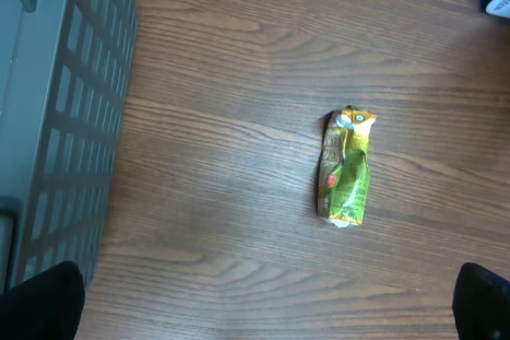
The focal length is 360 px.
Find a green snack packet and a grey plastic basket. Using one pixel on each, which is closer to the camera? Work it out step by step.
Green snack packet: pixel (343, 171), depth ≈ 39.2 cm
Grey plastic basket: pixel (25, 22), depth ≈ 17.3 cm
Compare the depths: 17.3 < 39.2
Closer: grey plastic basket
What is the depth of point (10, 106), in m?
0.170
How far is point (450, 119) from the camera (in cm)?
45.5
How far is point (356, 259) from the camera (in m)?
0.429
